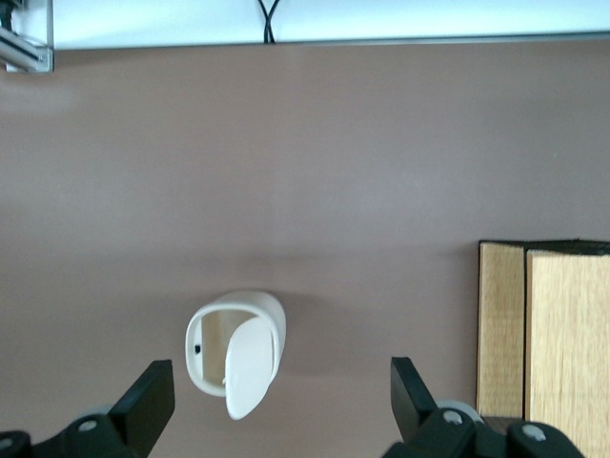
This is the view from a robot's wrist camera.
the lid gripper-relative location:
Left by 6.9 centimeters, then down by 16.3 centimeters, then forward by 27.8 centimeters
